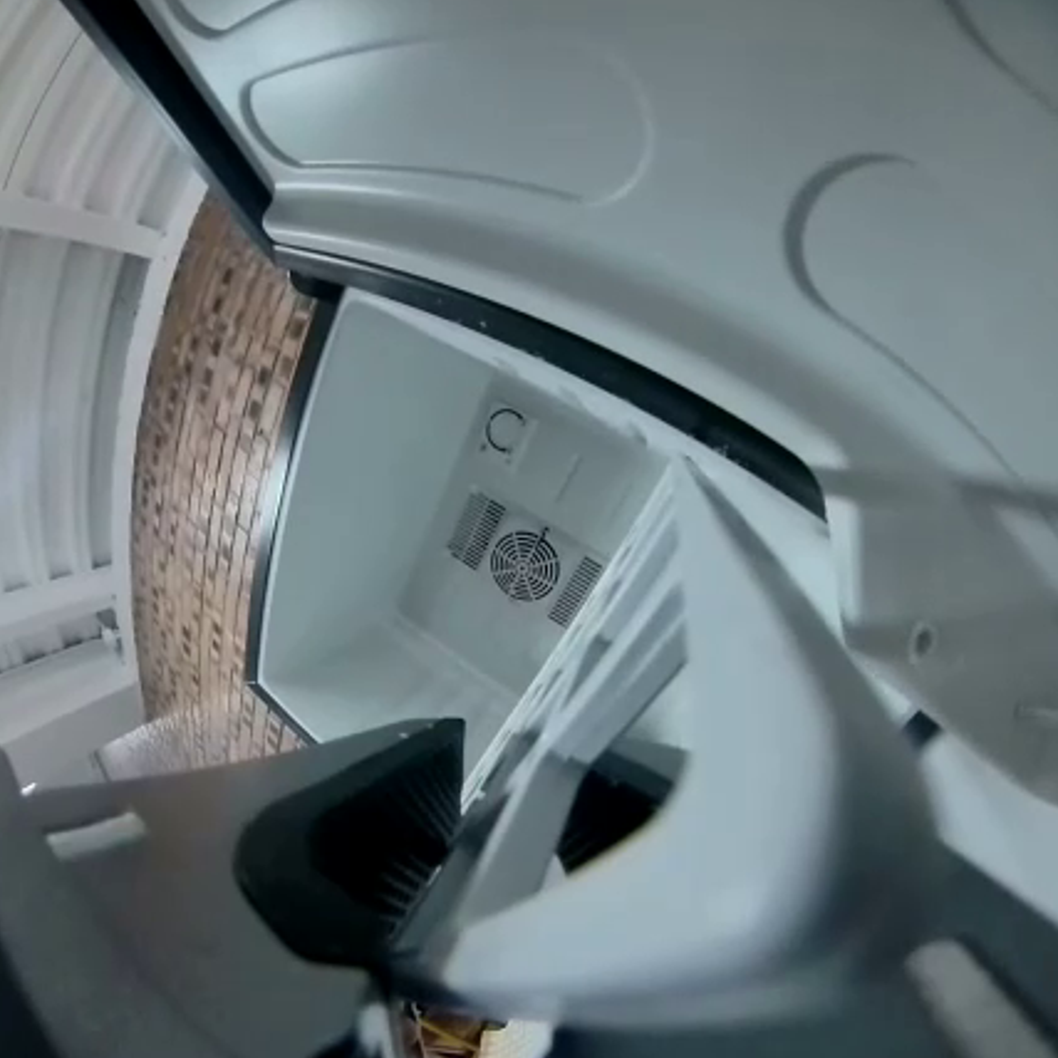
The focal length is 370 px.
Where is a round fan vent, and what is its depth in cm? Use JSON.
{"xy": [521, 556], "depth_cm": 41.9}
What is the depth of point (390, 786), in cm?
6.4
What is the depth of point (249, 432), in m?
0.730
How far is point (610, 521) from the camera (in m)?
0.379
